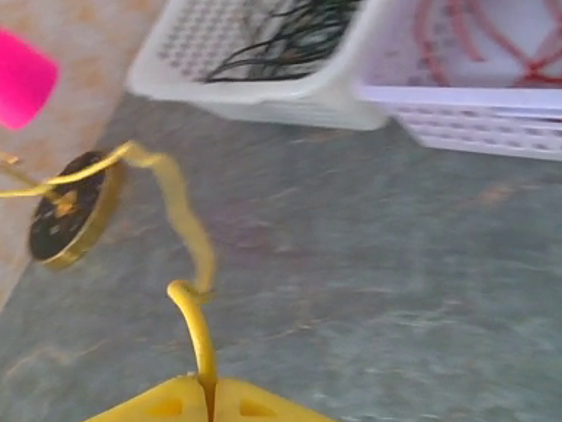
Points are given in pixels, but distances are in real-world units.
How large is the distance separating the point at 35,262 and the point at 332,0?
0.464m

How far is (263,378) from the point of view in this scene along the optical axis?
0.397 metres

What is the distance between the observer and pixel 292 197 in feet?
1.524

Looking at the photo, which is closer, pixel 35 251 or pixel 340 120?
pixel 340 120

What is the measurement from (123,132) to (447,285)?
484mm

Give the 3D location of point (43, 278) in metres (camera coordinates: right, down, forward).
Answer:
(-0.282, 0.080, 0.653)

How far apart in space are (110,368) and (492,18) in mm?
419

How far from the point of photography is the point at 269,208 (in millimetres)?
474

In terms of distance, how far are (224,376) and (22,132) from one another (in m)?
0.510

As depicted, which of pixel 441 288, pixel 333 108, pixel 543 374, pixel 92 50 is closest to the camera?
pixel 543 374

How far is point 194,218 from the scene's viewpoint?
0.526 metres

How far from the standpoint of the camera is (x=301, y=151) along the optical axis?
19.12 inches

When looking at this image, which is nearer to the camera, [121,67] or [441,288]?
[441,288]

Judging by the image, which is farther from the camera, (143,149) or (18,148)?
(18,148)

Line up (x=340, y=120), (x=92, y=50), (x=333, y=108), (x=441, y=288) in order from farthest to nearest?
(x=92, y=50)
(x=340, y=120)
(x=333, y=108)
(x=441, y=288)

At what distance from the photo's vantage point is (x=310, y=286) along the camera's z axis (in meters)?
0.411

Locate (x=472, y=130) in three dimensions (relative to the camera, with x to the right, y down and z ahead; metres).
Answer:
(0.112, -0.048, 0.349)

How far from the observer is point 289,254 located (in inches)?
17.20

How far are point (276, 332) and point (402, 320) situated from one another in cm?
9.4

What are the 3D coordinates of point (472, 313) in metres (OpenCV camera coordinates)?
(0.106, 0.057, 0.334)

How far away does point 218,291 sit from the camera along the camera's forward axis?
464 mm

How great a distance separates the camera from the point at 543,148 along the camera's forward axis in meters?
0.334

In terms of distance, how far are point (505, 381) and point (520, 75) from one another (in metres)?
0.196
